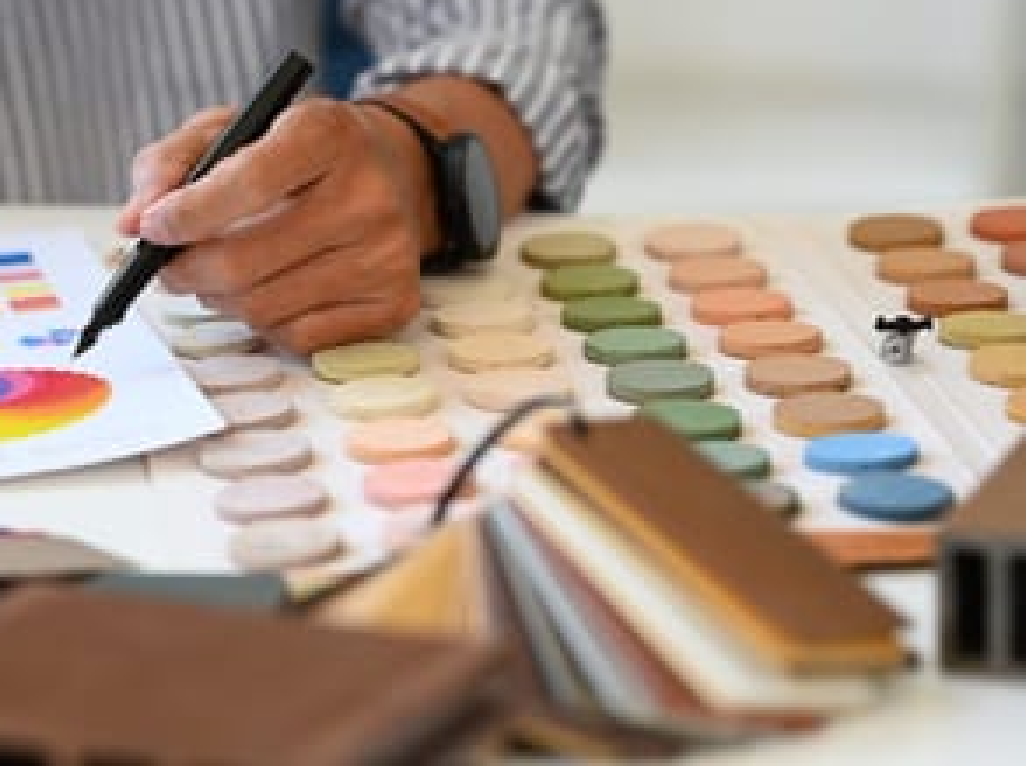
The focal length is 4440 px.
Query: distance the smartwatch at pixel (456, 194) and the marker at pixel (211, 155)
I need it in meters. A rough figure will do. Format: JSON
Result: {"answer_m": 0.1}
